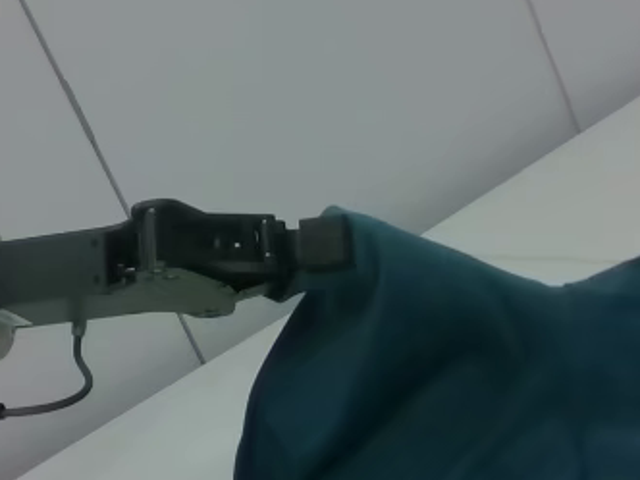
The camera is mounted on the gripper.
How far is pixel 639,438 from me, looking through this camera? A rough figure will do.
approx. 18 inches

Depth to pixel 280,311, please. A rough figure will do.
approx. 36 inches

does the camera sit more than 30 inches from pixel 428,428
nope

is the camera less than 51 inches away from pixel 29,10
yep

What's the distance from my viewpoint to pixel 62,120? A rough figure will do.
approx. 33 inches

